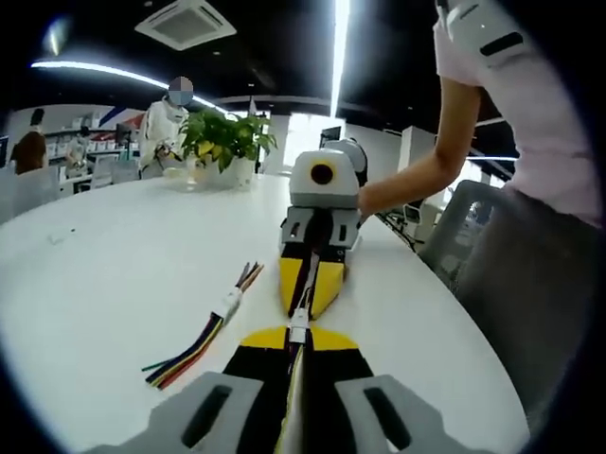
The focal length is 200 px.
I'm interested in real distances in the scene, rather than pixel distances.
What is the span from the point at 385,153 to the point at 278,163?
9.541 feet

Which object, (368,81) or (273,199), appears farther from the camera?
(368,81)

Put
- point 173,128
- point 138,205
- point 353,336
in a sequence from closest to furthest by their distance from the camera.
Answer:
point 353,336, point 138,205, point 173,128

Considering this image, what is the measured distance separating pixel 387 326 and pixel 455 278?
16.5 centimetres

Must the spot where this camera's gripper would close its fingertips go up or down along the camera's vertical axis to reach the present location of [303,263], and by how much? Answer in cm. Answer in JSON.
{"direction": "up", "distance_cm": 2.6}

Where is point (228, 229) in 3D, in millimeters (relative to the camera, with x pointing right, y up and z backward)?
(-118, 9, -305)

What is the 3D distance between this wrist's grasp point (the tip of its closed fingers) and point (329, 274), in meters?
0.045

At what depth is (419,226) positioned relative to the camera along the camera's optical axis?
344.7cm

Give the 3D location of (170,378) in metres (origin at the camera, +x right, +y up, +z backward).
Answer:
(-0.072, -0.079, -0.070)

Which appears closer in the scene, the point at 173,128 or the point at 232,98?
the point at 173,128

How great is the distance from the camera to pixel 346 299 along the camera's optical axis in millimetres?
175

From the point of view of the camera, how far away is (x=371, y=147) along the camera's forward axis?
471.1cm

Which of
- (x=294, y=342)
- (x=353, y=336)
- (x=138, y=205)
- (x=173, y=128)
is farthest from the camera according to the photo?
(x=173, y=128)

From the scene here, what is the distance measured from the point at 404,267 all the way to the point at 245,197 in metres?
0.481

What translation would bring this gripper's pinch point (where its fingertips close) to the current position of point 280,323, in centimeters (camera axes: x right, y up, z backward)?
(-1.3, -1.4, -1.2)

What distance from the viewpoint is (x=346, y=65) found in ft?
8.003

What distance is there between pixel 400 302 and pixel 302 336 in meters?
0.116

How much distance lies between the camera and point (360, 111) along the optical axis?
13.587 feet

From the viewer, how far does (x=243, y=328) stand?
124 mm

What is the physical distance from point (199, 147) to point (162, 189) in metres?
0.232

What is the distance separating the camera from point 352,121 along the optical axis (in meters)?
4.695

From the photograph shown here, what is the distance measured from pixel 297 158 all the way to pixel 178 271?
0.565ft

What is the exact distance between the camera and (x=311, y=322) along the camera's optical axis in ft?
0.465

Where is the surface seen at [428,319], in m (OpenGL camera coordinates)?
(0.120, -0.080, -0.150)

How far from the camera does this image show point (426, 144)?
3.846 meters

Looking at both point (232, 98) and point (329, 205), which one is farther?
point (232, 98)

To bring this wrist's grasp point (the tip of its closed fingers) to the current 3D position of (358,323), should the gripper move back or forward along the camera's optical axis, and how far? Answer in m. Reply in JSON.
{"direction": "forward", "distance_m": 0.021}
